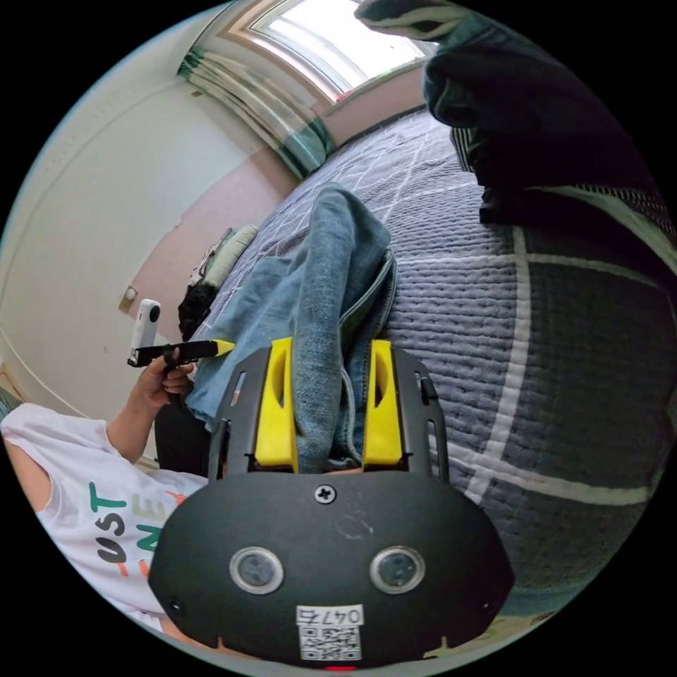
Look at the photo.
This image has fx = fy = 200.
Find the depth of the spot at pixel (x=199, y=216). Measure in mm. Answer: 1006
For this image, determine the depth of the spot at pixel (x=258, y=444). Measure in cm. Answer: 6.2
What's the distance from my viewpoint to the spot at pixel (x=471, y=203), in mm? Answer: 159
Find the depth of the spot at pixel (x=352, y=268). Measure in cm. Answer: 14.7
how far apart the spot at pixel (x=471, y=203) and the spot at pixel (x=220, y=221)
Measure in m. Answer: 1.566
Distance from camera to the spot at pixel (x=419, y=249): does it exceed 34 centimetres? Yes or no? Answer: No.
